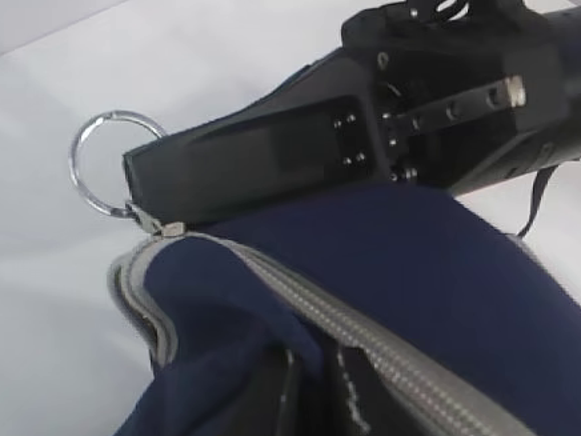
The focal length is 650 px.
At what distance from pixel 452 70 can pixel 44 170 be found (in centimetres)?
30.7

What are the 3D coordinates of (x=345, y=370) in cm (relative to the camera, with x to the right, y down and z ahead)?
(0.9, 2.4, 10.5)

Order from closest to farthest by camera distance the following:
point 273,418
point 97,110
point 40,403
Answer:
1. point 273,418
2. point 40,403
3. point 97,110

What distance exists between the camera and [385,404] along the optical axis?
0.299 feet

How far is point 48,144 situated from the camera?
1.443 feet

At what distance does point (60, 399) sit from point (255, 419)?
0.926 feet

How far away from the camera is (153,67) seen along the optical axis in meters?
0.507

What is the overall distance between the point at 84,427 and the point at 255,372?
26.3 cm

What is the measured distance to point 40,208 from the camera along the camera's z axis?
0.408m

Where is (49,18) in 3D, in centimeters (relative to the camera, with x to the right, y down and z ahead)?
(-17.1, -14.2, 47.4)

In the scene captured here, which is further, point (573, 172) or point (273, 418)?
point (573, 172)

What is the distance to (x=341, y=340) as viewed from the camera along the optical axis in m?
0.113

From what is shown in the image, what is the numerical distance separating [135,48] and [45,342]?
254 mm

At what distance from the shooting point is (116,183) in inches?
17.15

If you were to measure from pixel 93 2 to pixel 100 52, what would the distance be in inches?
1.47

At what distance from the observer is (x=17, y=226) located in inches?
15.59

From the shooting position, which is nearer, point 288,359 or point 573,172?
point 288,359

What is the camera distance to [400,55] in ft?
0.698

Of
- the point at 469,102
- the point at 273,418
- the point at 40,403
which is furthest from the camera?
the point at 40,403

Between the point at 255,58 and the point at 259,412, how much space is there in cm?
48.2

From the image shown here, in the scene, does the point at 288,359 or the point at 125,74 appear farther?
the point at 125,74

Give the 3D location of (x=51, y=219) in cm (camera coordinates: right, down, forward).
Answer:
(-14.6, 0.1, 40.5)

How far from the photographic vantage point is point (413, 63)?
21.0 cm
